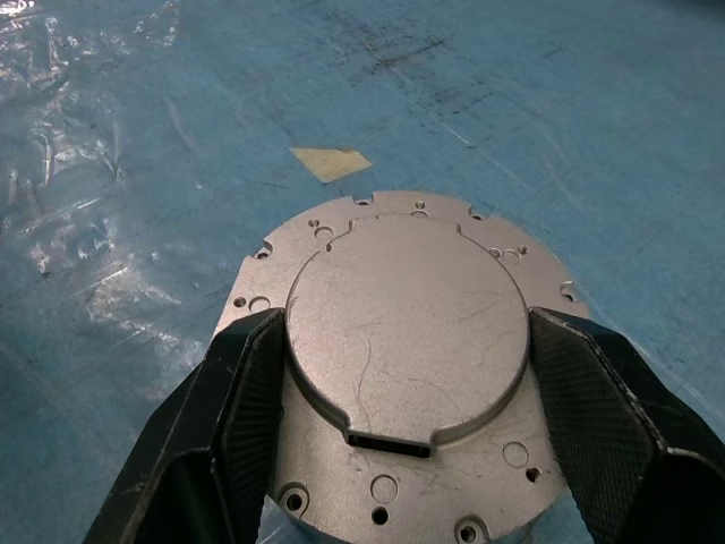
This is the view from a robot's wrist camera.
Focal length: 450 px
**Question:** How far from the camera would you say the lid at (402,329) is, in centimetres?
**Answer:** 9.3

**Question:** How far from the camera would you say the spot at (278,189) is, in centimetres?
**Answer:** 18.0

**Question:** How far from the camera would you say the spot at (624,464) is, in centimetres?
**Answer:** 6.4

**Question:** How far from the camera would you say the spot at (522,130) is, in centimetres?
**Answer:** 20.6

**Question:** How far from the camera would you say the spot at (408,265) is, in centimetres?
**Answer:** 10.4

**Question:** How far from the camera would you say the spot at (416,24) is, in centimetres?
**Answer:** 26.2

